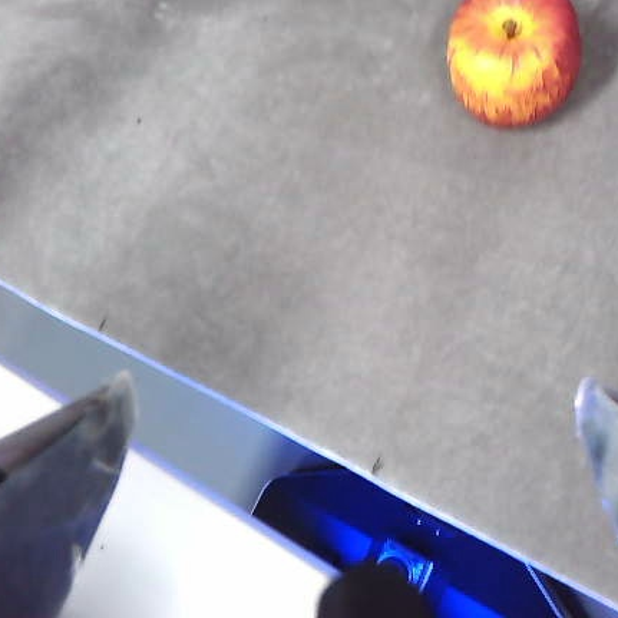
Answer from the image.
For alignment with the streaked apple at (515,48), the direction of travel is right.
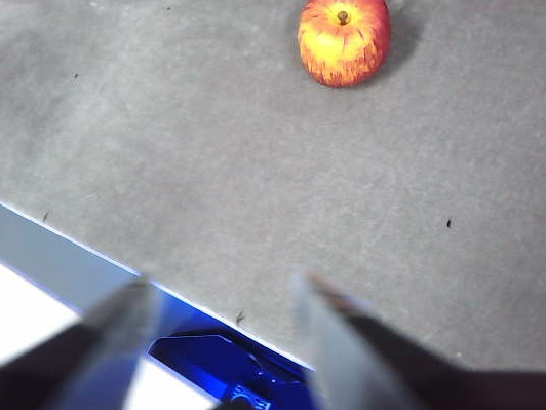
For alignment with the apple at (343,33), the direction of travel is right.
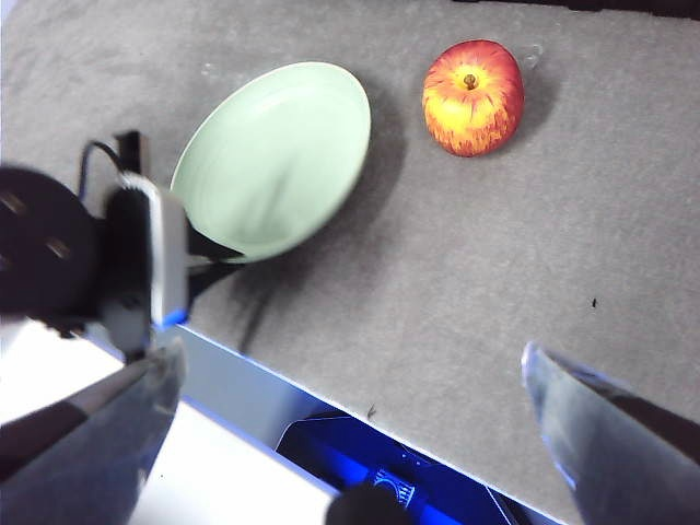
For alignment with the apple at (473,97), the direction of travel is right.
